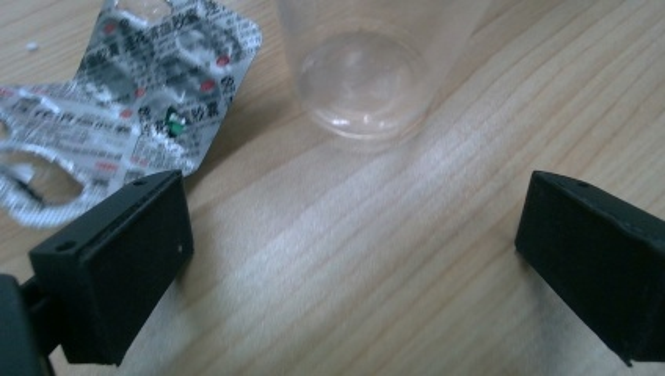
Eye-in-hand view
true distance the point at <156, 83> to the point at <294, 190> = 2 inches
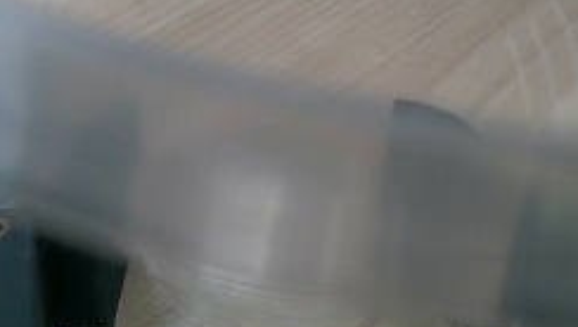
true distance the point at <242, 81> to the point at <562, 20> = 4 inches
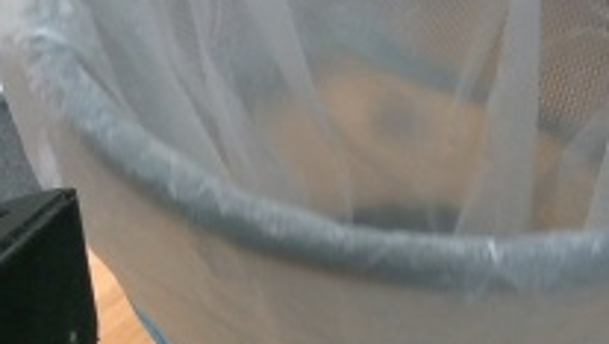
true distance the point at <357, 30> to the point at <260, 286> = 8 inches
